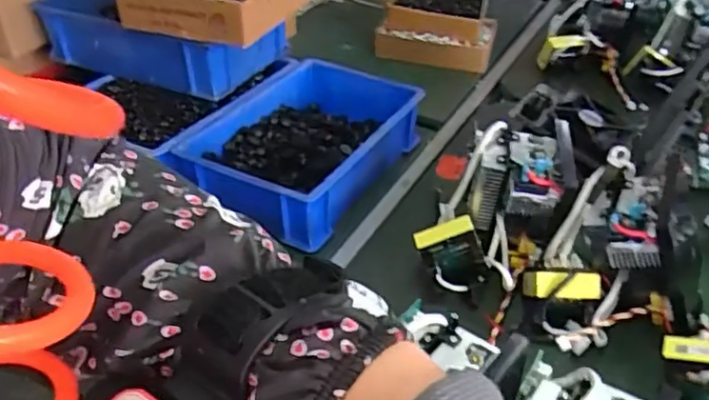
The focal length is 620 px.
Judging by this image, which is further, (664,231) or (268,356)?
(664,231)

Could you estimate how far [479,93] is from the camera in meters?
1.102

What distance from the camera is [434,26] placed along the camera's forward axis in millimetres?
1159

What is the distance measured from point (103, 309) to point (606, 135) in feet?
2.277

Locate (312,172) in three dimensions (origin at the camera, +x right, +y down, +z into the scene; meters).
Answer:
(-0.052, -0.034, 0.795)

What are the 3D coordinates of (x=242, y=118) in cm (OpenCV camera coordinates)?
(-15.2, -11.1, 87.2)

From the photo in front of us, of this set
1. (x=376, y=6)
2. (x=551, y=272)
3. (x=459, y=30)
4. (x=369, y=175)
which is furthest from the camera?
(x=376, y=6)

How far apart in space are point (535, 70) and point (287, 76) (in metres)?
0.503

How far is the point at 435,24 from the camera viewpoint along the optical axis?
116.3cm

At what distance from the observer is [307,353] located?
0.205 metres

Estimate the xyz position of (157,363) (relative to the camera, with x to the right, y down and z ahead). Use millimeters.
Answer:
(-74, 62, 240)

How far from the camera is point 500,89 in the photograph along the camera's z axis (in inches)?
46.46

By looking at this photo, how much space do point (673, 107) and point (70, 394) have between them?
25.18 inches

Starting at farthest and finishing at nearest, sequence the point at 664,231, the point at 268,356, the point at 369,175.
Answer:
the point at 369,175, the point at 664,231, the point at 268,356

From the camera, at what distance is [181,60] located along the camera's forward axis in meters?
0.874

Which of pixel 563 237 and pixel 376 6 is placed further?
pixel 376 6

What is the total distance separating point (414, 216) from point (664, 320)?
326 mm

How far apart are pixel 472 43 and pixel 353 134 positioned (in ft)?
1.328

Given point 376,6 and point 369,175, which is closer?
point 369,175

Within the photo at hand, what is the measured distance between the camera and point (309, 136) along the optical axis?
0.866m

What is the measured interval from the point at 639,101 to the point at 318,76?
1.819 feet

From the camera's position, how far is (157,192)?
27.1 cm

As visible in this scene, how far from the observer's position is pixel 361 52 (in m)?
1.270
